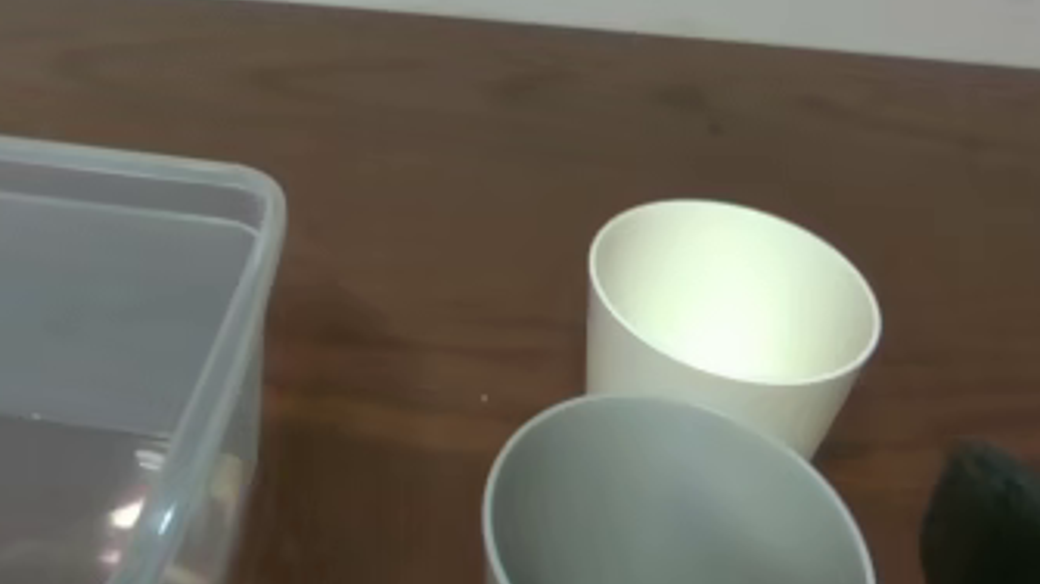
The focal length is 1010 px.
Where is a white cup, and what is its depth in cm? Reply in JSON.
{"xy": [734, 321], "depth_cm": 30.4}
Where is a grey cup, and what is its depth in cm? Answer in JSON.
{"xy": [684, 554], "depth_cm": 24.1}
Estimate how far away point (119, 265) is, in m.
0.287
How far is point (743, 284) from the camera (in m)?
0.300
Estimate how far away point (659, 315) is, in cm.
30.7
